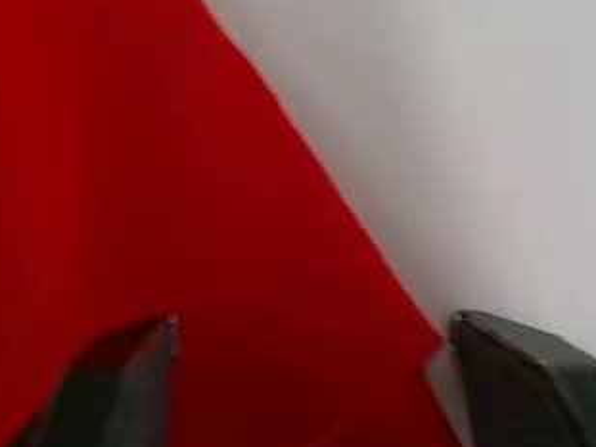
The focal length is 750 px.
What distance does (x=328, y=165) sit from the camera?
0.103 m

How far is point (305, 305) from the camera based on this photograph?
3.72 inches

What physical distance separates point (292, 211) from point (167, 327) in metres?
0.022

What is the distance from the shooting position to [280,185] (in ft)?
0.323

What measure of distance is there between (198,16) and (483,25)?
3.9cm

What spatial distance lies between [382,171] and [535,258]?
0.023 metres

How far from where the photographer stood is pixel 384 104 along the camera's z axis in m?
0.102

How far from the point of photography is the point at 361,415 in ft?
0.305

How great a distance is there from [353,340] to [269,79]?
3.7 centimetres

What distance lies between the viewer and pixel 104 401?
2.78 inches

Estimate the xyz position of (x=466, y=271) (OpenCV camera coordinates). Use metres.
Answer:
(0.022, 0.006, 0.097)

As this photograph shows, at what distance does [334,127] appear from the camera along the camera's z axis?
0.339 ft

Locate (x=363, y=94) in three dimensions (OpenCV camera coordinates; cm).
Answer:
(0.9, -1.7, 10.2)

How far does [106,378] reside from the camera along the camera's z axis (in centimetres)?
7.3

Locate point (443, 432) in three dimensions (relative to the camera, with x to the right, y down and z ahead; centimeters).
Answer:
(1.8, 2.6, 9.3)

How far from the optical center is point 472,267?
3.82 inches

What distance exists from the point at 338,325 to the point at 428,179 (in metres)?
0.023

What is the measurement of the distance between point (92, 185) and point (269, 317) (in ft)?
0.104
